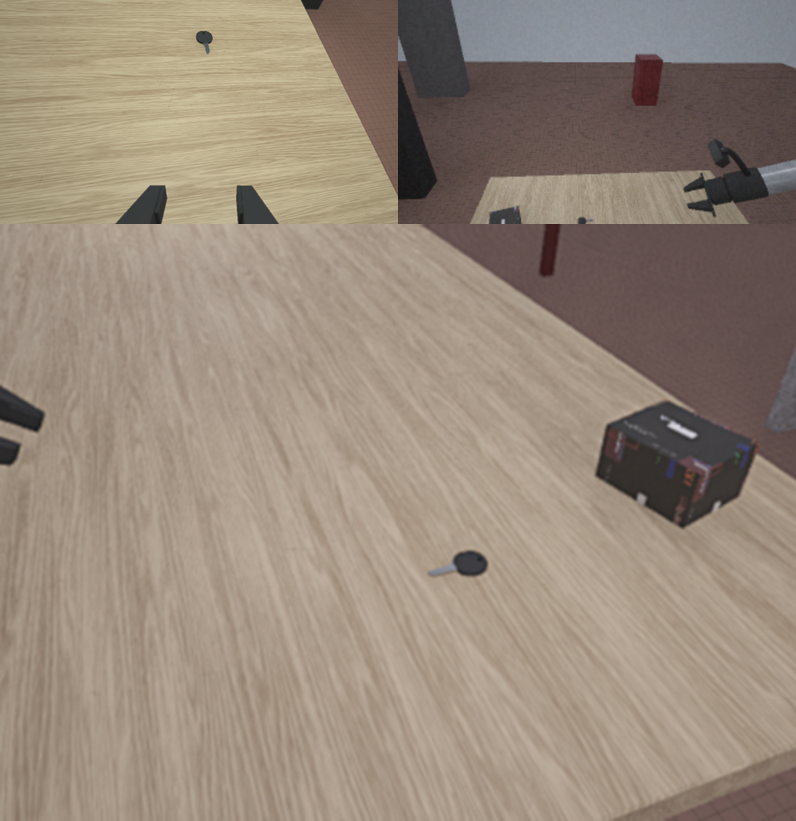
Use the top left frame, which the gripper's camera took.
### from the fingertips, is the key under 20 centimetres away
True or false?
false

